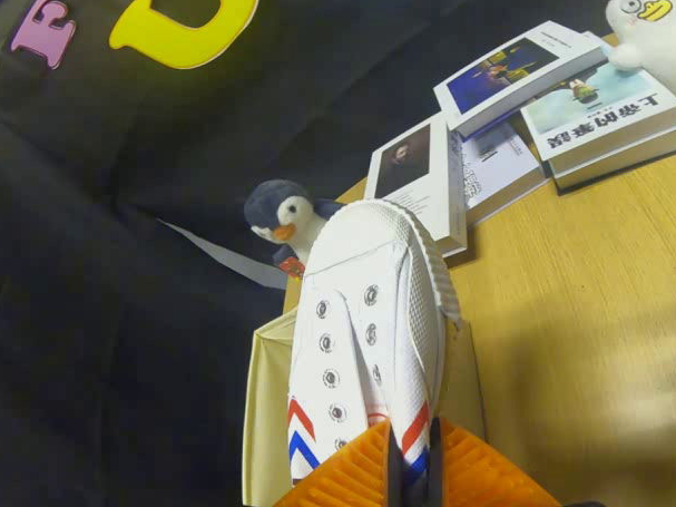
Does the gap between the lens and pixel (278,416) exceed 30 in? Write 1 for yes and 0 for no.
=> 0
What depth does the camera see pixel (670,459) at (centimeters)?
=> 14.8 cm
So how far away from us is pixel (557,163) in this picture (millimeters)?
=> 314 mm
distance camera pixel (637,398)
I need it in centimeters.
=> 20.3 cm
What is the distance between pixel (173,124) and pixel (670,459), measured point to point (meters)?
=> 1.098 m
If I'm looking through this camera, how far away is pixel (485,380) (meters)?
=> 0.340 m
